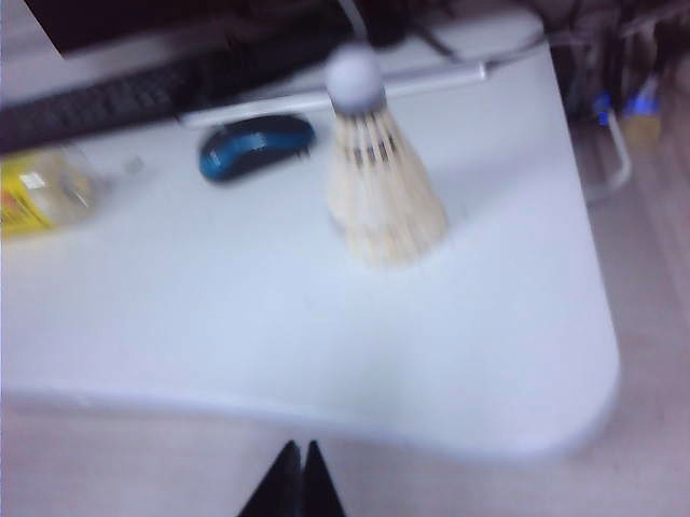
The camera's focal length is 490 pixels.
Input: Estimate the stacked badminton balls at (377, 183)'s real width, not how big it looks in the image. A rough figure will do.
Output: 2 inches.
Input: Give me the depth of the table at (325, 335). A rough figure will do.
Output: 10 inches.
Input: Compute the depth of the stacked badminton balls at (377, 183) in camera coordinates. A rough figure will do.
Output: 10 inches.
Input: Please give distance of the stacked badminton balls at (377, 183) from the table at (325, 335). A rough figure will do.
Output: 3 inches.
